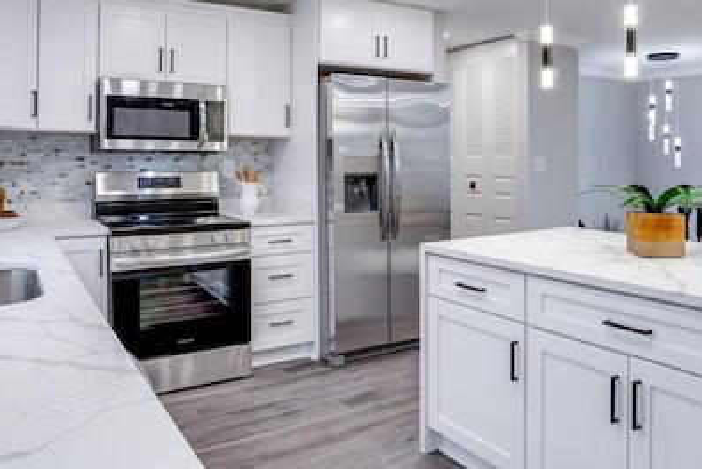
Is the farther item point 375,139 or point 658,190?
point 658,190

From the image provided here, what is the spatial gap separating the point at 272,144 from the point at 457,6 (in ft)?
5.42

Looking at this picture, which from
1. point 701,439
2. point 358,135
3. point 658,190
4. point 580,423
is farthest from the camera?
point 658,190

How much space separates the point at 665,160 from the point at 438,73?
4.53 metres

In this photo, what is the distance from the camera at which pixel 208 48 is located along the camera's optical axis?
3.76 metres

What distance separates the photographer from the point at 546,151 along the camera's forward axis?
5.01 metres

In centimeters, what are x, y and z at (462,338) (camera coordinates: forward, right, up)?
(241, 44, -40)

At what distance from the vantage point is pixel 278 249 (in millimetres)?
3812

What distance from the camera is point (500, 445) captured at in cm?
227

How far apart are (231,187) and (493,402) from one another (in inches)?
102

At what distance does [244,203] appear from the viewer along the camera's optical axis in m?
4.00

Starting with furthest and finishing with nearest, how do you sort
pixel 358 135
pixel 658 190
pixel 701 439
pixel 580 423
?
1. pixel 658 190
2. pixel 358 135
3. pixel 580 423
4. pixel 701 439

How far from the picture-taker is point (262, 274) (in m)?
3.78

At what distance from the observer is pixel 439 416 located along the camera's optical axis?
258 centimetres

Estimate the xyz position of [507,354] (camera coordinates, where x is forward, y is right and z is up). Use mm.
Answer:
(2201, 567, -427)

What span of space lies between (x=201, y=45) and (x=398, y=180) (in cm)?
153

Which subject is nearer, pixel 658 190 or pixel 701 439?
pixel 701 439

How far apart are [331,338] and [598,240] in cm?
187

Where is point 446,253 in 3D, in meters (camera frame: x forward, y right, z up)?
(2.43, 0.39, -0.07)

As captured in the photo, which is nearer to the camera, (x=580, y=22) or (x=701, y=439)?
(x=701, y=439)

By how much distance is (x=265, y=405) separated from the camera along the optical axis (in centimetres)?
326

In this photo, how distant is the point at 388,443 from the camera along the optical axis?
110 inches

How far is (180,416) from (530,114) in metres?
3.48
